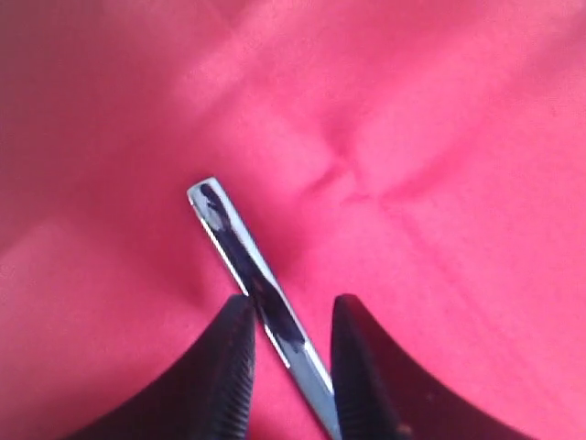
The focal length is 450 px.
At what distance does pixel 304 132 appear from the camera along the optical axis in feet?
0.417

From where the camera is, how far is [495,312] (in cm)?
13.9

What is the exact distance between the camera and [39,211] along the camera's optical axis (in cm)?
12.4

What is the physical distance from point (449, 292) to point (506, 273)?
19 mm

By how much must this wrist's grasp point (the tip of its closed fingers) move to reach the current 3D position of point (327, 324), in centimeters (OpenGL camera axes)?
(0.9, -0.3, -1.4)

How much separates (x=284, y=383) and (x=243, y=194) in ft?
0.190

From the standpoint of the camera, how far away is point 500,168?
0.134 meters

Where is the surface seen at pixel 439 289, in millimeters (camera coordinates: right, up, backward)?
(45, -26, -136)

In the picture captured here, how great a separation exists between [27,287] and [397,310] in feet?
0.345

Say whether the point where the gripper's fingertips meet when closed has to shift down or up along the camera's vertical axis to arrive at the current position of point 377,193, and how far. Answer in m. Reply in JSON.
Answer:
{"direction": "up", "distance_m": 0.036}

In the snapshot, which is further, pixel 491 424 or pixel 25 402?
pixel 25 402

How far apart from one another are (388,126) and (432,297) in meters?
0.053

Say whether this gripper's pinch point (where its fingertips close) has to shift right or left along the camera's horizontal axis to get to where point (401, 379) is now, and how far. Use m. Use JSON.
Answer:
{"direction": "right", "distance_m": 0.017}

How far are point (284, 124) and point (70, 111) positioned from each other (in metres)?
0.057

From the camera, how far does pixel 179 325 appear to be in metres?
0.130

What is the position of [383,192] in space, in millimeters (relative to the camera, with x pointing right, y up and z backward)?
(27, 3, -131)

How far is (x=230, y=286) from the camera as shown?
0.131 metres

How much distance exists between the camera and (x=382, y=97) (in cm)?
12.8

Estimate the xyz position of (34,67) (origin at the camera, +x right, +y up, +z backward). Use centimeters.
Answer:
(-6.7, 3.5, -11.9)

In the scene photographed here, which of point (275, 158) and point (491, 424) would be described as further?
point (275, 158)

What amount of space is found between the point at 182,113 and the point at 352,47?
0.050 metres

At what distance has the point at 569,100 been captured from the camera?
13.3 centimetres

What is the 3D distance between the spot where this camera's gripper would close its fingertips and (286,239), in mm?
25

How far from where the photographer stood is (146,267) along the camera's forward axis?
128 mm
